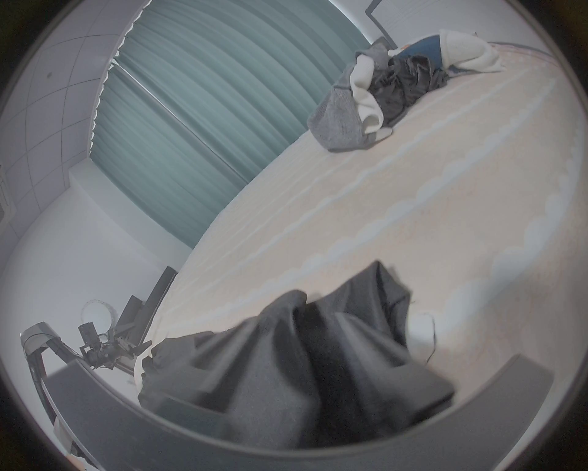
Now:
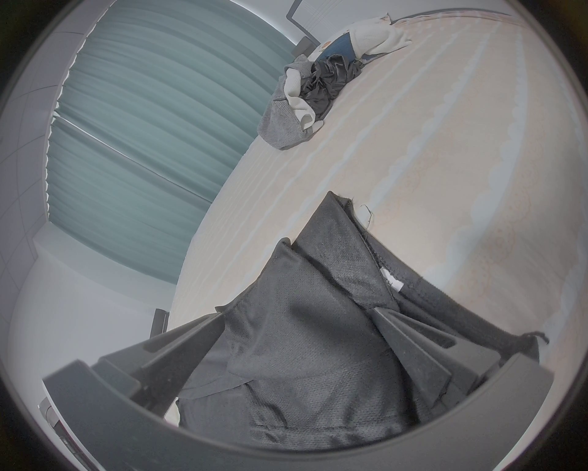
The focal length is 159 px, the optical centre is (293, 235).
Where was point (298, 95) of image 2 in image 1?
[366, 88]
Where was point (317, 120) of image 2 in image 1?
[384, 125]
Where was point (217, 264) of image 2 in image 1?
[223, 260]
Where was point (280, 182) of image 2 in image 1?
[315, 195]
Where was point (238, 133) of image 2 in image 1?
[292, 121]
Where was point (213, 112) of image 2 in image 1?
[271, 93]
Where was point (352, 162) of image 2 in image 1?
[431, 213]
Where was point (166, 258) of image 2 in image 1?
[191, 223]
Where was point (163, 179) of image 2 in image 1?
[206, 148]
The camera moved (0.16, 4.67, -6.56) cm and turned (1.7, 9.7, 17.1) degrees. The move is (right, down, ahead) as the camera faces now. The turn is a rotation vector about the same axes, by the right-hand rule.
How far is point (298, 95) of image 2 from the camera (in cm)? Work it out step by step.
Same point in image 1: (366, 88)
Lens distortion: too large to triangulate
Depth by eye ≈ 25.6 cm
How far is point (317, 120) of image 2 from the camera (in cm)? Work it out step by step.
Same point in image 1: (384, 125)
Lens distortion: too large to triangulate
Depth by eye ≈ 27.0 cm
